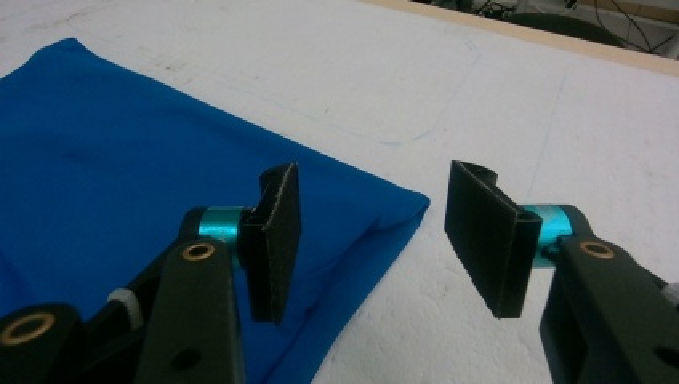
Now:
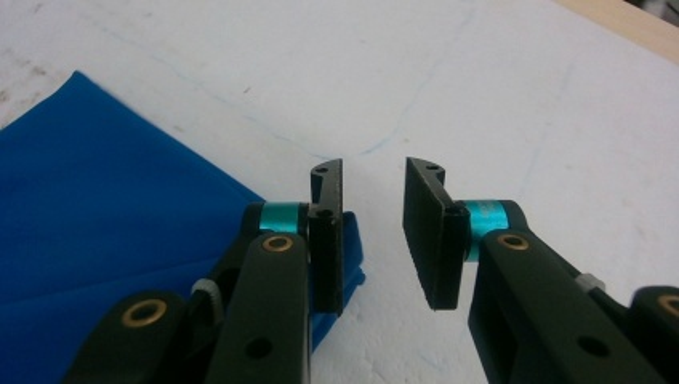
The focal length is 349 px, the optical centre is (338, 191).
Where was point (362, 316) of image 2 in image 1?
[432, 234]
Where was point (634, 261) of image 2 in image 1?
[652, 193]
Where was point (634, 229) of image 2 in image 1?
[646, 173]
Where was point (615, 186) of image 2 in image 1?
[621, 147]
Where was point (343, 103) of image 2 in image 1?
[394, 112]
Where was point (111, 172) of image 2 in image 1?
[244, 154]
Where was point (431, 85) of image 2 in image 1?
[457, 98]
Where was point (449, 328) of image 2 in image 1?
hidden
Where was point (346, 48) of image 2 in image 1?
[391, 83]
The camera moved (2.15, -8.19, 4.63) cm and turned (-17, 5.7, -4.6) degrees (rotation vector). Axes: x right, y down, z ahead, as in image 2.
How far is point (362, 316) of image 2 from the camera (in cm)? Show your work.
Same point in image 1: (432, 234)
Lens distortion: small
Corrected for the turn = (432, 234) rotated by (17, -5.7, 4.6) degrees = (396, 136)
Disparity in y = 136 - 316 = -180 px
Pixels from centre = 136 - 191 = -55 px
Depth = (focal length * move down - pixels from centre * move ahead) / disparity = (349 * (-8.19) - (-55) * 4.63) / (-180) = (-2858.31 - (-254.65)) / (-180) = -2603.66 / (-180) = 14.5 cm
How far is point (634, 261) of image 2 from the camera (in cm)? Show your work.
Same point in image 1: (652, 193)
Lens distortion: small
Corrected for the turn = (652, 193) rotated by (17, -5.7, 4.6) degrees = (605, 114)
Disparity in y = 114 - 261 = -147 px
Pixels from centre = 114 - 191 = -77 px
Depth = (focal length * move down - pixels from centre * move ahead) / disparity = (349 * (-8.19) - (-77) * 4.63) / (-147) = (-2858.31 - (-356.51)) / (-147) = -2501.8 / (-147) = 17.0 cm
